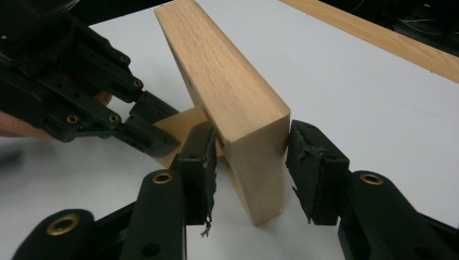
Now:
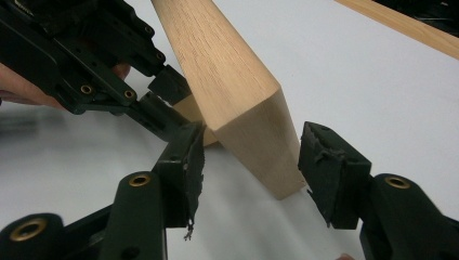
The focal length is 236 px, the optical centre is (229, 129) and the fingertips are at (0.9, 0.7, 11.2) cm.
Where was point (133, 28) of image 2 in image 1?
[109, 59]
